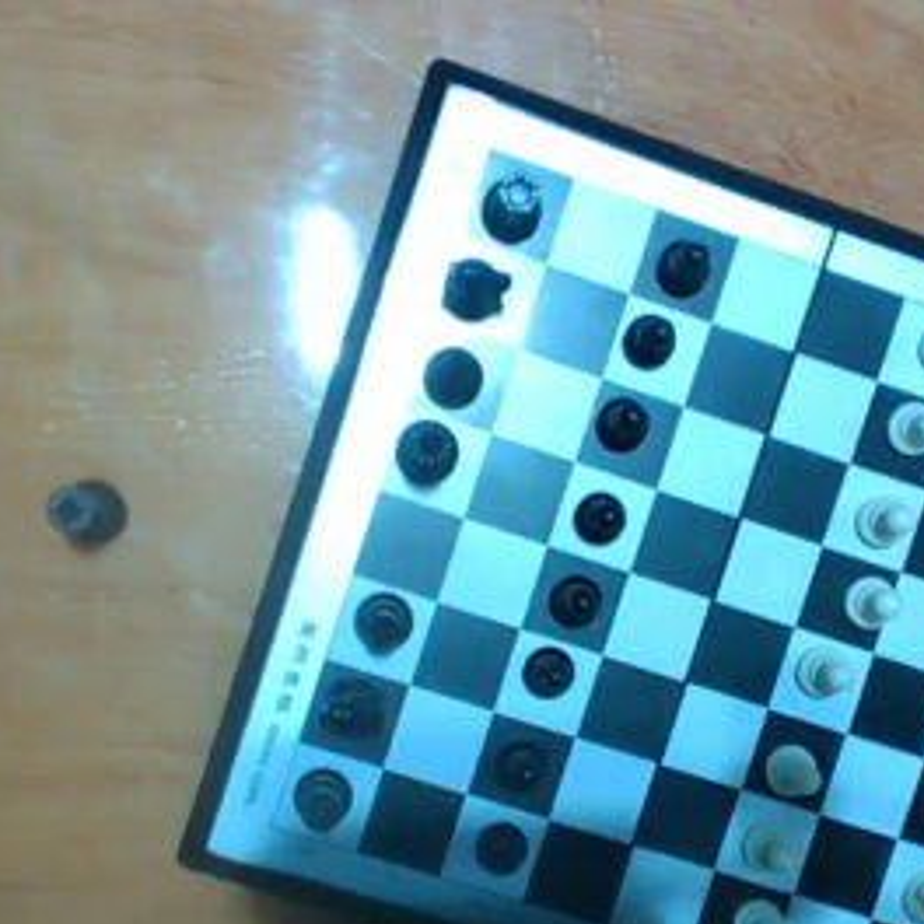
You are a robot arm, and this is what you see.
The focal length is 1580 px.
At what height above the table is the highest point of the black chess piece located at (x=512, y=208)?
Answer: 0.019 metres.
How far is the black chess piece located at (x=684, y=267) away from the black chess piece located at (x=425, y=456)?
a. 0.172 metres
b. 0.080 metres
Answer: b.
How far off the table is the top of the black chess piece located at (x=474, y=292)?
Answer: 0.018 metres.
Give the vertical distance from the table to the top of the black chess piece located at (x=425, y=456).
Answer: 0.017 metres.
